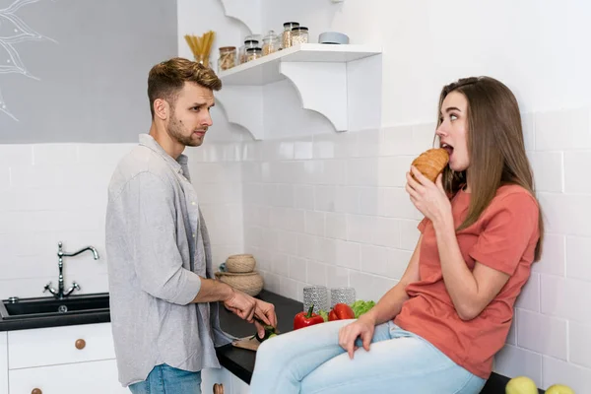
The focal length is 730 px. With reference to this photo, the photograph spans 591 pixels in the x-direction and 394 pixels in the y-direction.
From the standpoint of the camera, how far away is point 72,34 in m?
3.38

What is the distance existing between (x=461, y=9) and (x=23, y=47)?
207 centimetres

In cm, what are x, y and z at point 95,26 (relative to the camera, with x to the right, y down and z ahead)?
(-93, -80, 341)

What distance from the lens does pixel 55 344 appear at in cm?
297

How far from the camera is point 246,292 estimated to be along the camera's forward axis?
328 centimetres

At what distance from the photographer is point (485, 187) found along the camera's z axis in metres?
1.83

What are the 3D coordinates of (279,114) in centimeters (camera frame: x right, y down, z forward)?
(-7, -37, 332)

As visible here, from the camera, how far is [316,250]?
3.04 metres

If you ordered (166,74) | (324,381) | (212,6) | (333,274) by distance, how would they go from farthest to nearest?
1. (212,6)
2. (333,274)
3. (166,74)
4. (324,381)

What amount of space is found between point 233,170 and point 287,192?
498mm

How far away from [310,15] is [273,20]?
1.24 feet

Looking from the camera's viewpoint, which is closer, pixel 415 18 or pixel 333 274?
pixel 415 18

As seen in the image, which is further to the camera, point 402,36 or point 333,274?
point 333,274

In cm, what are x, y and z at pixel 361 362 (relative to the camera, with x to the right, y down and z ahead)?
(16, 41, 179)

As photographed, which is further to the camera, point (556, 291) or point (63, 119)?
point (63, 119)

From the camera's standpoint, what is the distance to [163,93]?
2.23 metres

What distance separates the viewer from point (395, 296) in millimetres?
2061

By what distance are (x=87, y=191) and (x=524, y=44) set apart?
220 centimetres

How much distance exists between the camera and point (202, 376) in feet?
8.34

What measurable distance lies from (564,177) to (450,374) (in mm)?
565

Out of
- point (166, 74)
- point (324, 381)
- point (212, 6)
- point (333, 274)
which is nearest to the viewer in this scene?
point (324, 381)

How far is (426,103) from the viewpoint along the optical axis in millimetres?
2332

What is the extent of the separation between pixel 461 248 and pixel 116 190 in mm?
967
